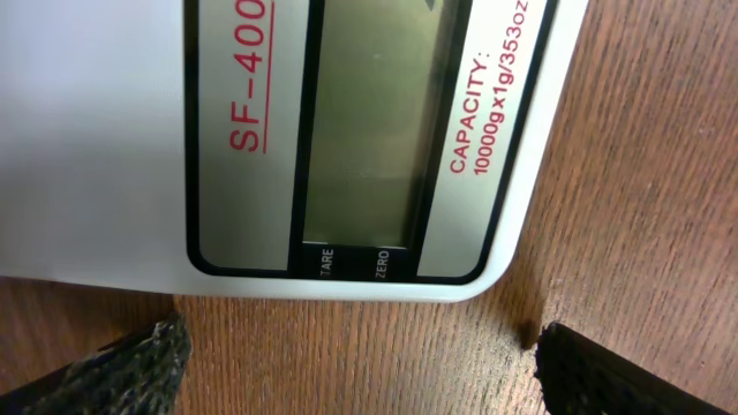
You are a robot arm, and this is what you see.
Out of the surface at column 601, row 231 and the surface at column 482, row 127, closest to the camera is the surface at column 482, row 127.
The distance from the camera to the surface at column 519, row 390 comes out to 10.7 centimeters.
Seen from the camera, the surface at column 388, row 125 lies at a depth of 6.3 centimeters.
